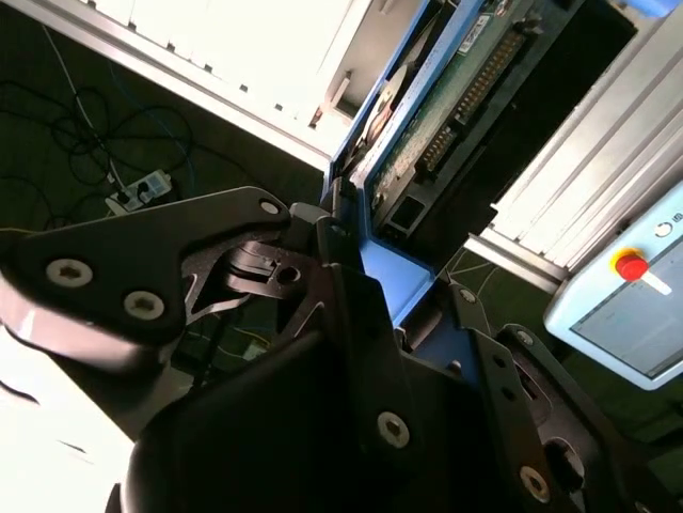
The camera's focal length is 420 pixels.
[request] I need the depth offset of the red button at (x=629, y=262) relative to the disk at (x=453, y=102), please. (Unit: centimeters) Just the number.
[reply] 34.6
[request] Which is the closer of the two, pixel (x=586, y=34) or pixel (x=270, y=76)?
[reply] pixel (x=586, y=34)
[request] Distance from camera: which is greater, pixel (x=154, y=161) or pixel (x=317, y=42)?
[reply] pixel (x=154, y=161)
